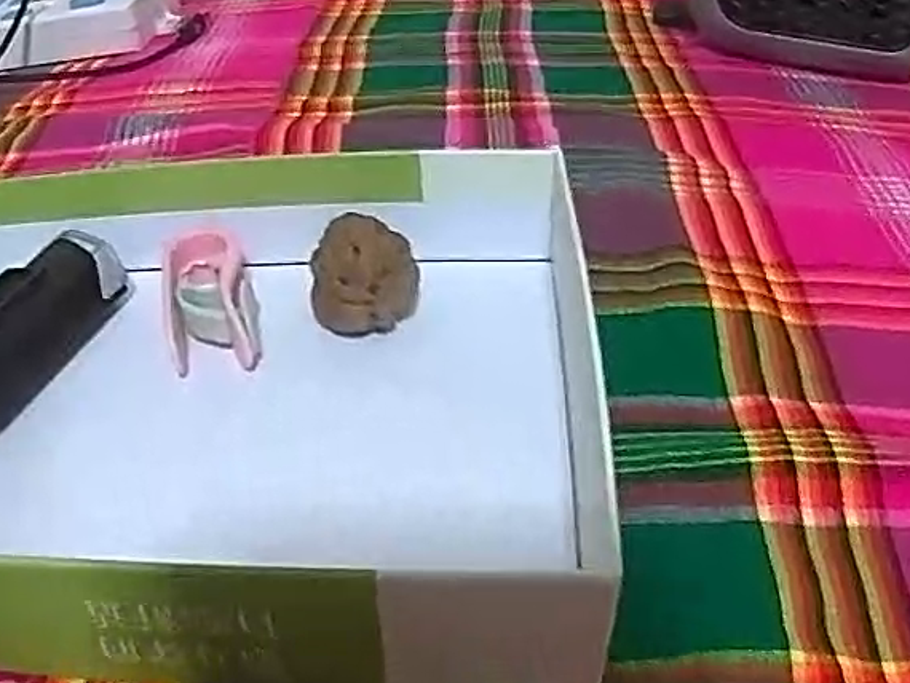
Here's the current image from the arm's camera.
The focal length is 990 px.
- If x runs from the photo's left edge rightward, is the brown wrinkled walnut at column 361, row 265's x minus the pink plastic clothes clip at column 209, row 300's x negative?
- No
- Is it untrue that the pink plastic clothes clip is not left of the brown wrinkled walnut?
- Yes
